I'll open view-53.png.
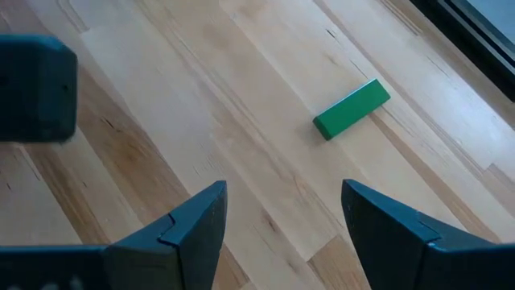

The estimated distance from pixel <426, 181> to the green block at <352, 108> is 9.9 centimetres.
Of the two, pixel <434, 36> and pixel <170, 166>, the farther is pixel <434, 36>.
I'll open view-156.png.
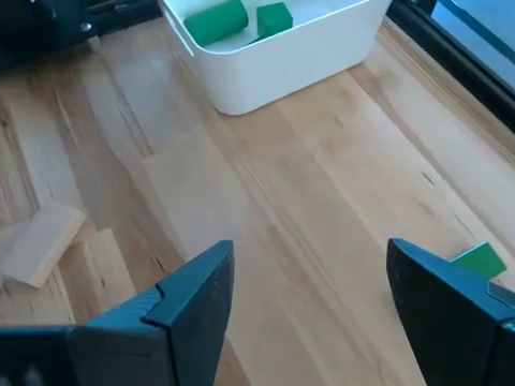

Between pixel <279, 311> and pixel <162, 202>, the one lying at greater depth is pixel <162, 202>.
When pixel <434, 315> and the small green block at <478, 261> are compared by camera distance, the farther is the small green block at <478, 261>.
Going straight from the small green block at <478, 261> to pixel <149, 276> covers 24.9 centimetres.
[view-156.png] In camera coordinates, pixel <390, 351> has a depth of 23.7 centimetres.
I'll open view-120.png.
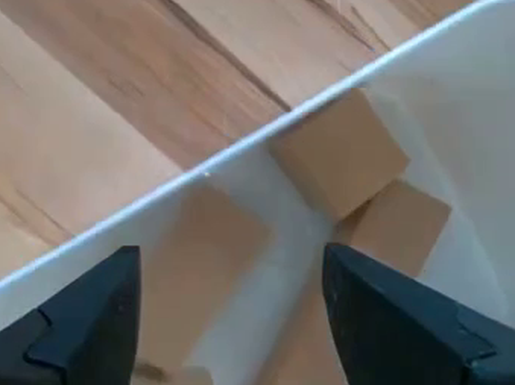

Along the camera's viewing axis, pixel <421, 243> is 18.0 centimetres out.
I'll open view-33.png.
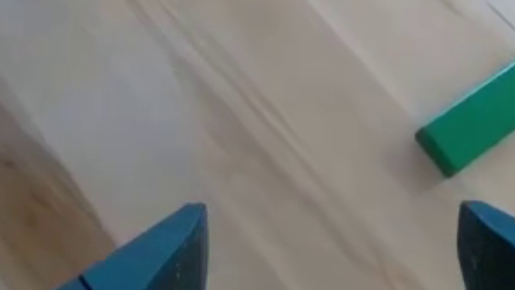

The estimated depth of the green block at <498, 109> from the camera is 24.5 centimetres.
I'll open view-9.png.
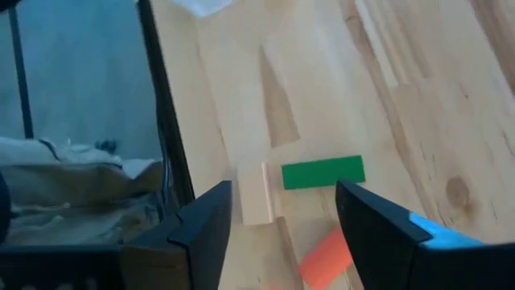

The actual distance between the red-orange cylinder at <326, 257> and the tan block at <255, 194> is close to 8.8 centimetres.
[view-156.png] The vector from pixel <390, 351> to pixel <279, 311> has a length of 8.3 centimetres.
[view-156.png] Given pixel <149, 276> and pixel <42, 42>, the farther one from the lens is pixel <42, 42>.
